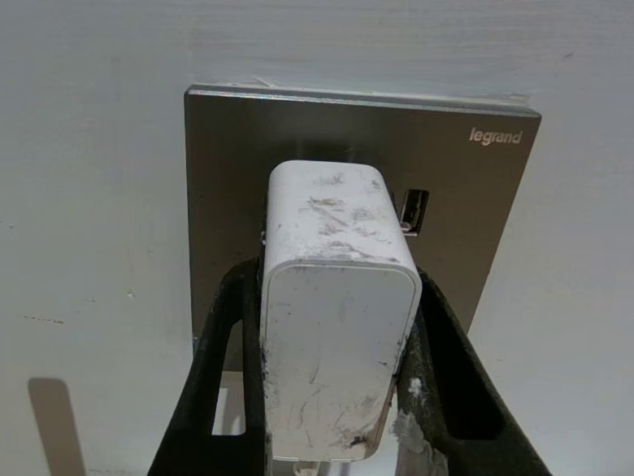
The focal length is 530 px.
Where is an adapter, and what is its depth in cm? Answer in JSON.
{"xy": [337, 302], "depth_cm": 10.0}
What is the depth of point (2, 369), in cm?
19.2
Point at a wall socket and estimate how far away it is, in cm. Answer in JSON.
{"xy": [245, 163], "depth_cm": 14.2}
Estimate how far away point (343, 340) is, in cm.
10.5
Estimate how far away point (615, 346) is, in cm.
19.4
